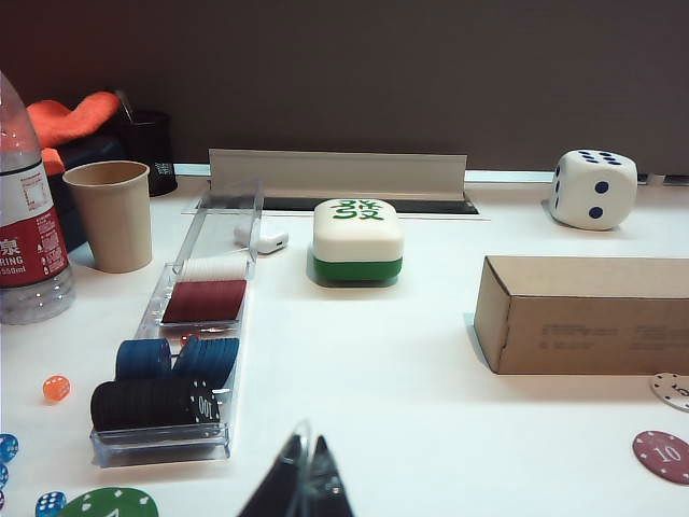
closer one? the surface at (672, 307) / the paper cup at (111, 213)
The surface at (672, 307) is closest.
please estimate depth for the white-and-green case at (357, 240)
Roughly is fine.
It's roughly 45 cm from the lens.
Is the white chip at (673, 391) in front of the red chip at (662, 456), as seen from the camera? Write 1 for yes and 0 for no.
0
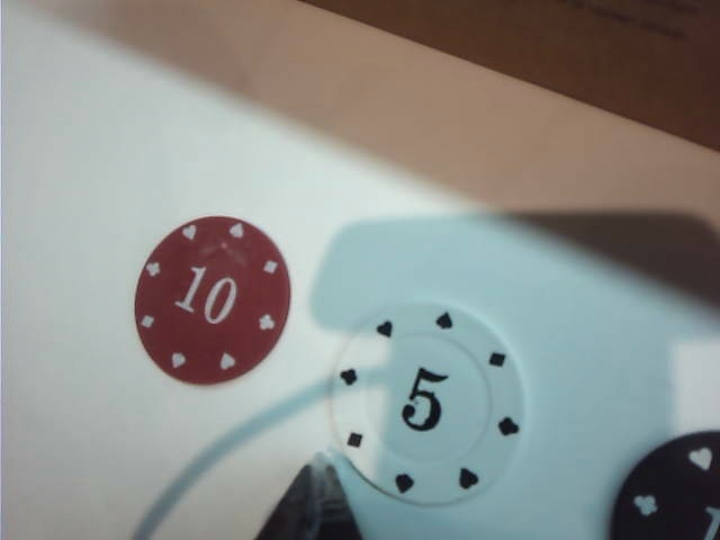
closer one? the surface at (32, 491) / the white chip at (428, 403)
The white chip at (428, 403) is closest.
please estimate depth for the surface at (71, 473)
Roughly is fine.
It's roughly 12 cm from the lens.
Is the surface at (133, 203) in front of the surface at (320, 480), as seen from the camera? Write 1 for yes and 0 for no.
0
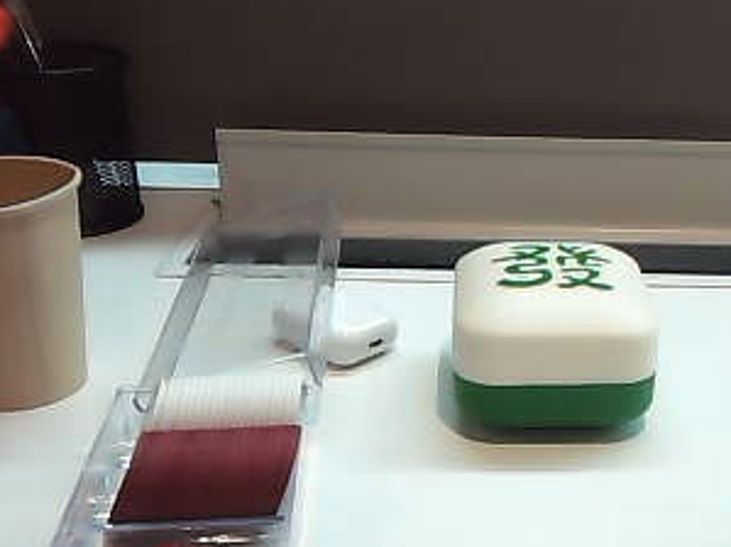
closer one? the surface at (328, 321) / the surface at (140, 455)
The surface at (140, 455) is closest.
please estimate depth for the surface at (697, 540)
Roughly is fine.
It's roughly 39 cm from the lens.
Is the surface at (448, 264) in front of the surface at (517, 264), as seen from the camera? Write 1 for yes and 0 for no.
0
